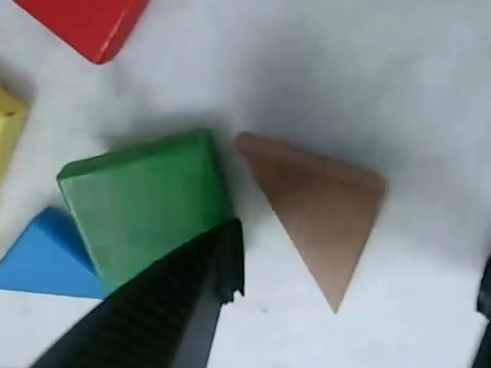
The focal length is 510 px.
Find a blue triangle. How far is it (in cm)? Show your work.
Location: (46, 262)
Opposite edges: (44, 292), (52, 208)
Size in pixels = √((52 − 44)² + (292 − 208)²) = 84 px
True size ≈ 2.4 cm
Distance from the camera = focal length × true size / size in pixels = 510 × 2.4 / 84 = 14.6 cm
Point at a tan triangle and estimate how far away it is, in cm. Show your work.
Location: (325, 200)
Opposite edges: (284, 225), (373, 172)
Size in pixels = √((373 − 284)² + (225 − 172)²) = 104 px
True size ≈ 2.6 cm
Distance from the camera = focal length × true size / size in pixels = 510 × 2.6 / 104 = 12.8 cm
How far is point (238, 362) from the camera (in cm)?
15.0
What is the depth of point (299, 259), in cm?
13.3
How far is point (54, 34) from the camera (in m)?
0.113
